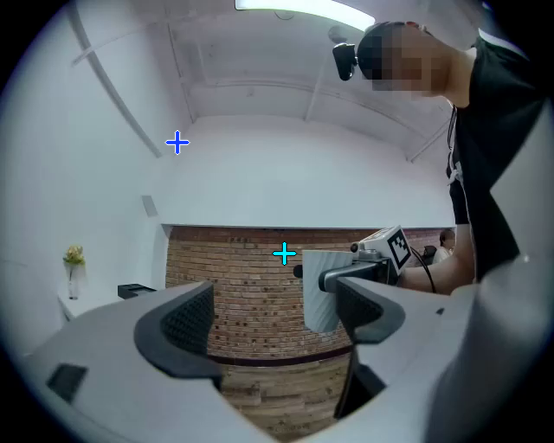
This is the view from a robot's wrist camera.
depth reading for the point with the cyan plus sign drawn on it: 4.2 ft
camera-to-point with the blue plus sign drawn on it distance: 4.2 ft
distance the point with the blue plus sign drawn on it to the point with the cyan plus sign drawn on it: 6.2 ft
